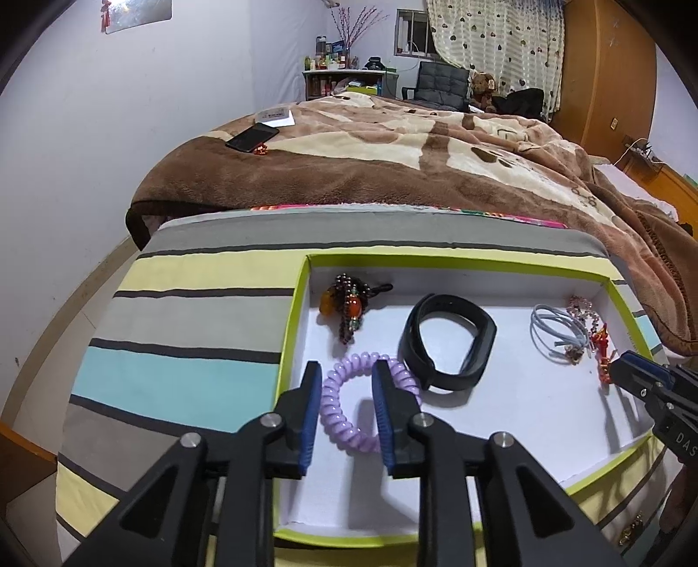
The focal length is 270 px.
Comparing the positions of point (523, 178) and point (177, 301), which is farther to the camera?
point (523, 178)

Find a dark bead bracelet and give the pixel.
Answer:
(349, 305)

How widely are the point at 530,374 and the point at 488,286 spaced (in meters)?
0.070

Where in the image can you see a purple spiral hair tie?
(338, 419)

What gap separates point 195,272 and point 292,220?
0.102 m

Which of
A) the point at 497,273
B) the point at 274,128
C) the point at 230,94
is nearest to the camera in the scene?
the point at 497,273

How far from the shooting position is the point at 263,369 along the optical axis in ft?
0.478

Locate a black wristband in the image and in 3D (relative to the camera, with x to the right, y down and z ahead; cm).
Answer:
[449,340], at (6.6, 2.6, 15.8)

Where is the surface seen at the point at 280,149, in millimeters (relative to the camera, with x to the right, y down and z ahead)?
(-155, -361, 559)

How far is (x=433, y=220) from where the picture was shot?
24.5 cm

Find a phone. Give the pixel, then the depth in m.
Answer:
(252,138), 0.582 m

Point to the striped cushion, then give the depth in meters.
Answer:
[183, 349], 0.150 meters

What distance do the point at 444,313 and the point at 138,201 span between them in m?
0.700

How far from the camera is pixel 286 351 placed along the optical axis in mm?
119

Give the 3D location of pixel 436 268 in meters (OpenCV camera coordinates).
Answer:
(0.060, -0.021, 0.169)

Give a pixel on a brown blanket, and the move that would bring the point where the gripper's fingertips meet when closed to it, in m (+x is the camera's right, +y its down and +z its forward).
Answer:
(393,166), offset (0.098, -0.308, 0.366)

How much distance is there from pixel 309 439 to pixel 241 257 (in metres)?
0.171

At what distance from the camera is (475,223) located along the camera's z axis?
24.6 cm

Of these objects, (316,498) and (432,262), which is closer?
(316,498)

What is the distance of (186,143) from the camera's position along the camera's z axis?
53.3 cm

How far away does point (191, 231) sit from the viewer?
9.30 inches

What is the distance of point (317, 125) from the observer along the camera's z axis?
67.5cm

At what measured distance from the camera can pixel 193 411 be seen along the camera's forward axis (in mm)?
124
